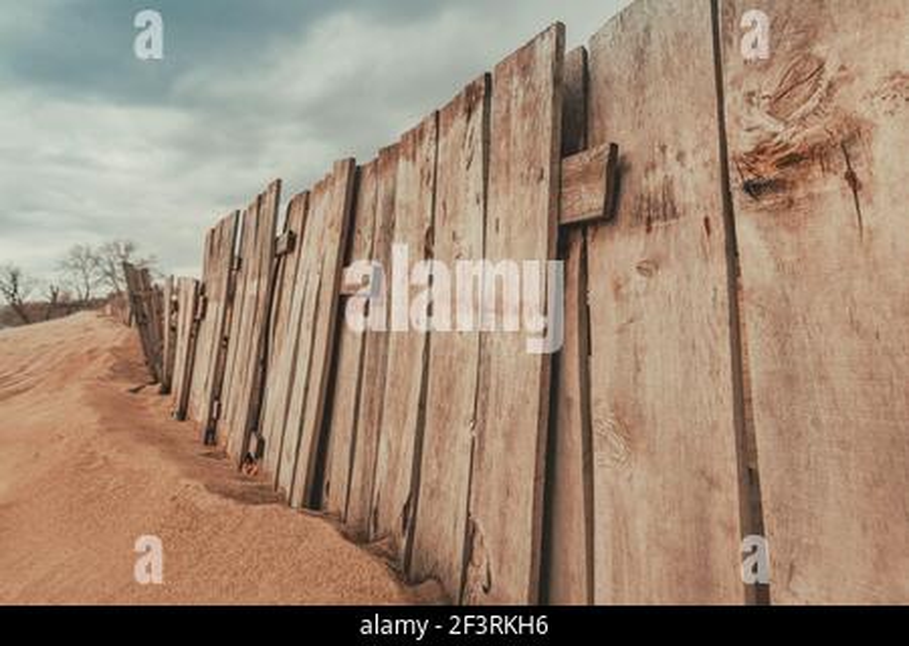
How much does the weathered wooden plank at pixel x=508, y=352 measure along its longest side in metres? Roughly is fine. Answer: ~1.6 m
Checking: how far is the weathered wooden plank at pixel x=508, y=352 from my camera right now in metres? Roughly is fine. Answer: ~2.0 m
